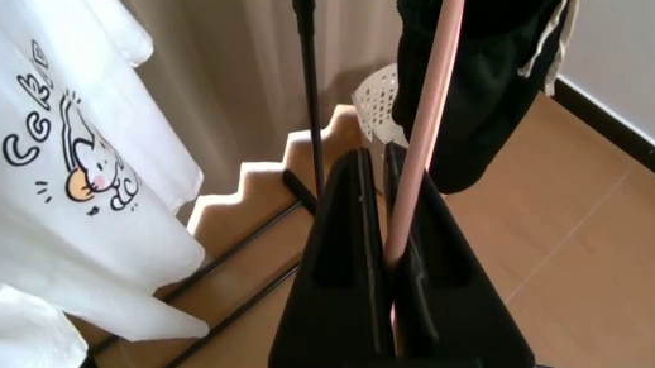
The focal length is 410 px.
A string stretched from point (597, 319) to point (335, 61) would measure 41.9 in.
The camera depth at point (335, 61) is 49.9 in.
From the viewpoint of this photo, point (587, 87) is 55.6 in away.
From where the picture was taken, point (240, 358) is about 44.4 in away.
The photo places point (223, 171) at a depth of 47.1 in.
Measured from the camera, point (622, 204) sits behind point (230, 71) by 12.0 in.
